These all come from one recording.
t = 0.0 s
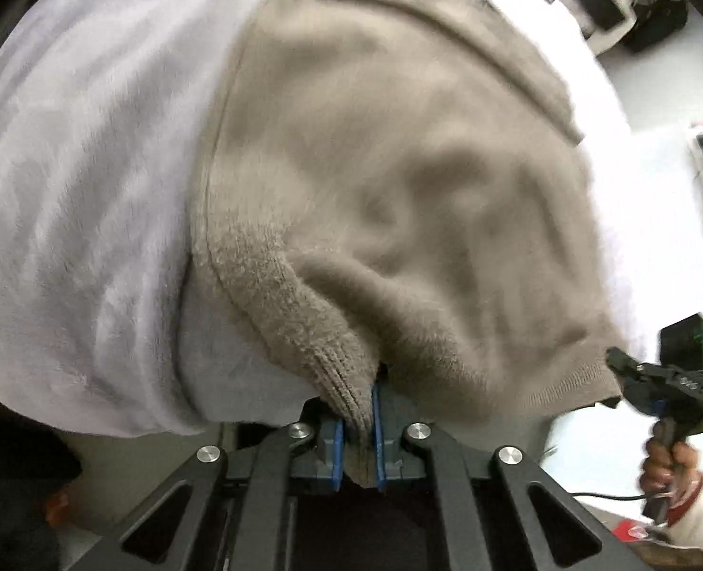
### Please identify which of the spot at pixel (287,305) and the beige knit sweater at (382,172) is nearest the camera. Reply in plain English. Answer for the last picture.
The spot at pixel (287,305) is nearer the lens.

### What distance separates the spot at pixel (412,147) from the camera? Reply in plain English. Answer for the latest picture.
4.4 inches.

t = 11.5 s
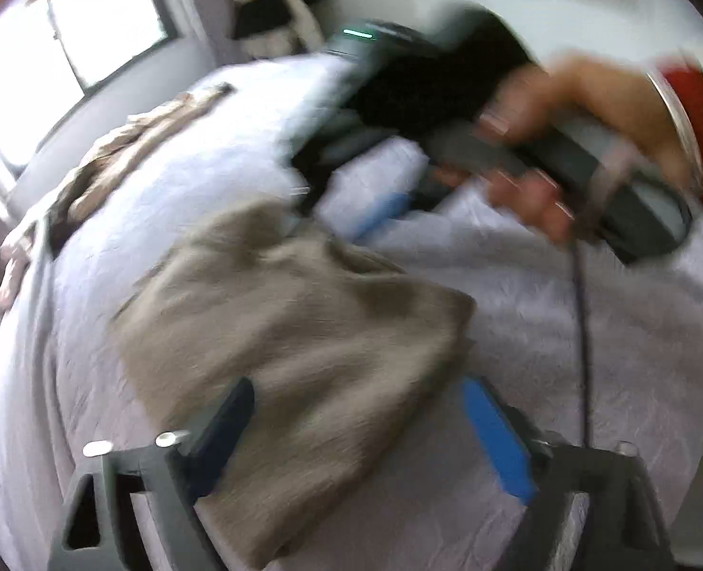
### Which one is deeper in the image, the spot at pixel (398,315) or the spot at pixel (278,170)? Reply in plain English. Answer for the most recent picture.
The spot at pixel (278,170), it's more distant.

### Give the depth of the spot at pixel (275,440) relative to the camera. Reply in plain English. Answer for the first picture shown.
It's about 2.7 inches away.

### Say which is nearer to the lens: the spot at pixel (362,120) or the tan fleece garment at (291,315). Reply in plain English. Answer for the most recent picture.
The nearer one is the spot at pixel (362,120).

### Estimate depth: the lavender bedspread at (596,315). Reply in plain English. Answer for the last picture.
Approximately 7.1 inches.

